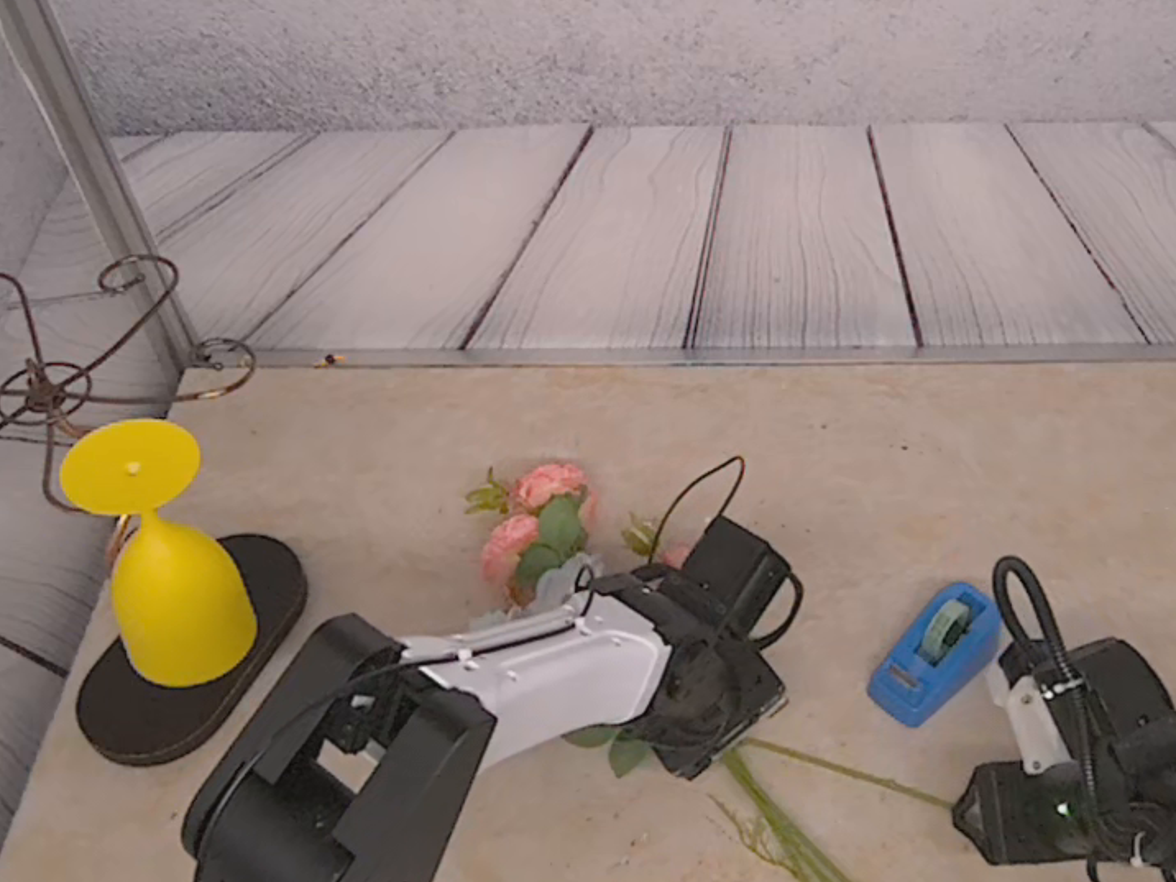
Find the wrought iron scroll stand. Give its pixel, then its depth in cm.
(45, 391), 77.4 cm
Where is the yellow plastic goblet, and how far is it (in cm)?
(178, 605), 77.0 cm
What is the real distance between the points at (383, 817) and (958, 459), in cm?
76.0
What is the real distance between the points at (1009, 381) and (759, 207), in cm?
30.6
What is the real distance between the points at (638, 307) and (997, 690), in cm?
54.8
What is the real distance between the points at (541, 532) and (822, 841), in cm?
33.6
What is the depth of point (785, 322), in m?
1.252
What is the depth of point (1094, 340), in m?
1.273
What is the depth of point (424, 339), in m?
1.270
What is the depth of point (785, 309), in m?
1.235
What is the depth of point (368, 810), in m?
0.505
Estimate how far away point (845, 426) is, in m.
1.184
